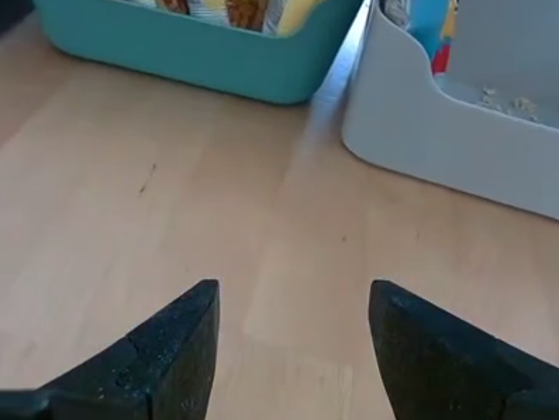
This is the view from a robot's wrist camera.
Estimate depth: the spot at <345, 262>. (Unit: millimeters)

Maybe 222 mm.

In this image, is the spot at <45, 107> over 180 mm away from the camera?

yep

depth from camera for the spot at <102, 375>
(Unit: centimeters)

The depth is 6.0 cm.

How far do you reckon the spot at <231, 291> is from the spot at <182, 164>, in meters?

My estimate is 0.080 m.

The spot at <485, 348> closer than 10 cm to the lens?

yep

